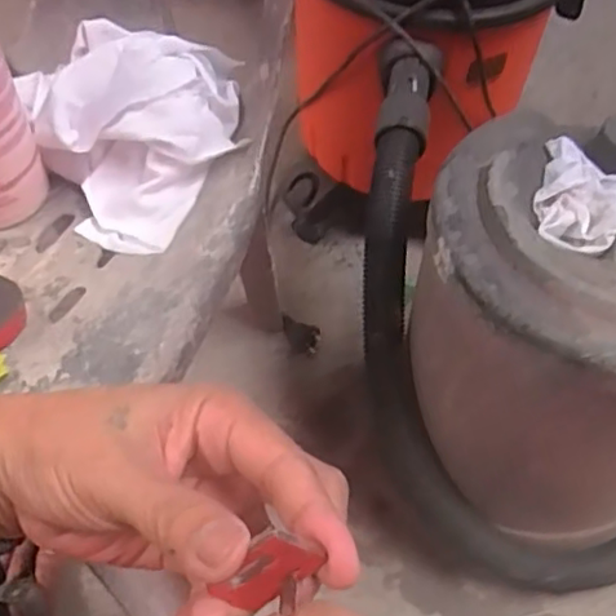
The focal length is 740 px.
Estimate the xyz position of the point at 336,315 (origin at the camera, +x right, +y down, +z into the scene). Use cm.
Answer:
(3.9, 1.2, 100.7)

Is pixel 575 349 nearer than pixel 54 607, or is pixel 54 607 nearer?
pixel 575 349

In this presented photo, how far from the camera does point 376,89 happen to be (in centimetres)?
83.2

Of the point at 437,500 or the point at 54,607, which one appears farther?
the point at 54,607

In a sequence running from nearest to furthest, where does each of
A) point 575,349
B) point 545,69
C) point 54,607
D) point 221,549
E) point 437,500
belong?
point 221,549, point 575,349, point 437,500, point 54,607, point 545,69

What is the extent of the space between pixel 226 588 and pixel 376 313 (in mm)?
477

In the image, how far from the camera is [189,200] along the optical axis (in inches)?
21.59

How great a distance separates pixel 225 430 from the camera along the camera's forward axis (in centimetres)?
26.5

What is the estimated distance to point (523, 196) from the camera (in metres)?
0.581

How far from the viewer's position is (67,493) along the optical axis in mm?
250

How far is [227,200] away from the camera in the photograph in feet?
1.761

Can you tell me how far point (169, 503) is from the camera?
0.232m

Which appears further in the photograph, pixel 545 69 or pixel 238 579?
pixel 545 69

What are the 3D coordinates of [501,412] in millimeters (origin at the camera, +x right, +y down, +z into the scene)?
(161, 87, 600)

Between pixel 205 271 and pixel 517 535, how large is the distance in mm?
428

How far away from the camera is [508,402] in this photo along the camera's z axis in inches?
22.89

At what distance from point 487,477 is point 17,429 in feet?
1.653

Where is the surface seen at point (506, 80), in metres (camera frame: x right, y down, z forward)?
(0.225, -0.255, 0.850)

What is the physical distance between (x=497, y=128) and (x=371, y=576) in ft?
1.533

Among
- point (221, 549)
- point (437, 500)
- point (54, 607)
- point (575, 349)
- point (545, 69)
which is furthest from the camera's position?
point (545, 69)

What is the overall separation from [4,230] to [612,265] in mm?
442

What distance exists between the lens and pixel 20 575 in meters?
0.726

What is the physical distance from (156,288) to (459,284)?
22.0cm
